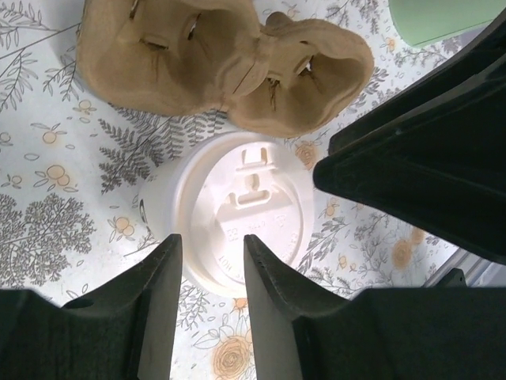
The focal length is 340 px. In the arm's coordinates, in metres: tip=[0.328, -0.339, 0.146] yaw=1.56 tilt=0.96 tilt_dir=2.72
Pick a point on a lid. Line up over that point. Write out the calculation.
Lid: at (255, 191)
Where the gripper would land: (199, 232)
Error right in the picture ≈ 0.032 m
Error up in the picture ≈ 0.019 m
Picture right, in the arm's axes = (cos(yaw), sin(yaw)) = (cos(1.56), sin(1.56)) = (0.011, 1.000)
Picture up, in the arm's axes = (-sin(yaw), cos(yaw)) = (-1.000, 0.011)
Move = error right * picture right + error up * picture up = 0.032 * (0.011, 1.000) + 0.019 * (-1.000, 0.011) = (-0.019, 0.032) m
New position = tip + move = (0.328, -0.339) + (-0.019, 0.032) = (0.309, -0.307) m
Length of the move = sqrt((-0.019)^2 + 0.032^2) = 0.037 m
Lined up before moving (within 0.02 m)? 0.037 >= 0.02, so no
